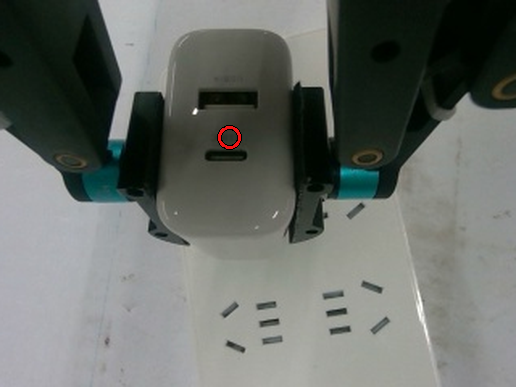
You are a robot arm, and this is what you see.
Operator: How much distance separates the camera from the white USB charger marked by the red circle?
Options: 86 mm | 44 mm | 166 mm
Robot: 86 mm
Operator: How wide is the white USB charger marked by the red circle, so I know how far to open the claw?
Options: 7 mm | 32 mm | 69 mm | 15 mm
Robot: 32 mm
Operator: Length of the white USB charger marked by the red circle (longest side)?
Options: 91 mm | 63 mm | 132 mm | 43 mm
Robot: 63 mm
